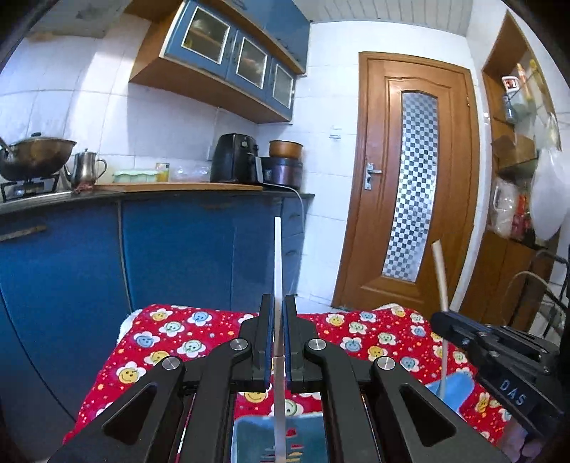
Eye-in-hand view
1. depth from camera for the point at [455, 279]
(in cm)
About 109.9cm from the camera.
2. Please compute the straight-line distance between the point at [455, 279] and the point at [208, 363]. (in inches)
Looks like 62.2in.
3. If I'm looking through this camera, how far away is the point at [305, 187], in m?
1.504m.
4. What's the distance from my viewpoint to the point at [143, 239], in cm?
It's roughly 51.1cm from the lens.
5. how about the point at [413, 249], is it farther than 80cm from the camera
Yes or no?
Yes.
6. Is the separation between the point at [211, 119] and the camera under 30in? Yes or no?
No.
